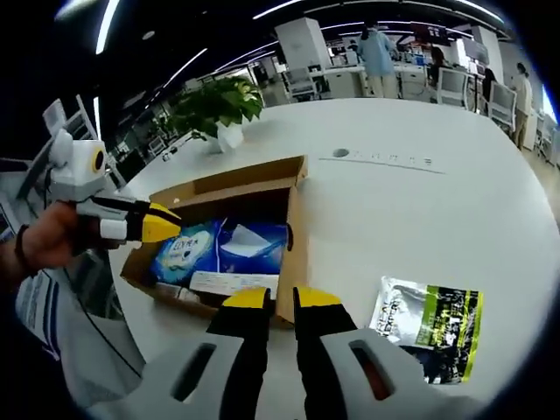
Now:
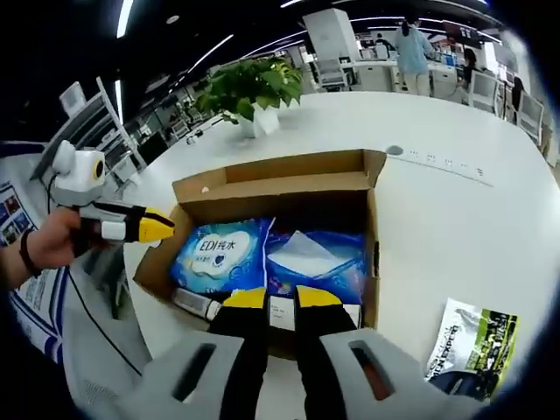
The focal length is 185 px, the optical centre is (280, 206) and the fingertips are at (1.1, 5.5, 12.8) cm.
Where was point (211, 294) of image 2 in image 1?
[180, 282]
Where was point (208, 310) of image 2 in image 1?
[179, 295]
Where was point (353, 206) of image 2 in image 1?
[281, 201]
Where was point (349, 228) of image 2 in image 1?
[280, 219]
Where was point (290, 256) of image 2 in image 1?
[236, 245]
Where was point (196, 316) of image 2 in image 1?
[171, 302]
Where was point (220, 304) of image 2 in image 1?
[188, 290]
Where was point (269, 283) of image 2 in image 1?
[221, 266]
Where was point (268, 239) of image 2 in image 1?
[220, 234]
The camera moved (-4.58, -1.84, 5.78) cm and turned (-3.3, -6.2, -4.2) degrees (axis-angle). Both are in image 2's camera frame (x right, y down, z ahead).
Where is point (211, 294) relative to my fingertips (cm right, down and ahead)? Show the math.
In image 1: (180, 282)
Lens distortion: significant, but it mostly cancels in the depth
Without the rotation = (180, 282) rotated by (3.3, 6.2, 4.2) degrees = (202, 260)
Parallax in y = 260 - 294 = -34 px
Pixels from centre = 260 - 206 = 54 px
Depth = (focal length × move down - pixels from centre × move ahead) / parallax = (185 × (-1.84) - 54 × 5.78) / (-34) = (-340.4 - 312.12) / (-34) = -652.52 / (-34) = 19.2 cm
Right of the camera ≈ -8.3 cm
Down from the camera ≈ 10.5 cm
Offset = (right, down, depth) - fingertips = (-8.3, 10.5, 19.2) - (1.1, 5.5, 12.8) = (-9.4, 5.0, 6.4) cm
Would the fingertips close on that exact spot? no
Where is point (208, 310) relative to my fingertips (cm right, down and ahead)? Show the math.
In image 1: (179, 295)
Lens distortion: significant, but it mostly cancels in the depth
Without the rotation = (179, 295) rotated by (3.3, 6.2, 4.2) degrees = (200, 272)
Parallax in y = 272 - 310 = -38 px
Pixels from centre = 272 - 206 = 66 px
Depth = (focal length × move down - pixels from centre × move ahead) / parallax = (185 × (-1.84) - 66 × 5.78) / (-38) = (-340.4 - 381.48) / (-38) = -721.88 / (-38) = 19.0 cm
Right of the camera ≈ -8.9 cm
Down from the camera ≈ 12.8 cm
Offset = (right, down, depth) - fingertips = (-8.9, 12.8, 19.0) - (1.1, 5.5, 12.8) = (-10.0, 7.3, 6.2) cm
Would the fingertips close on that exact spot? no
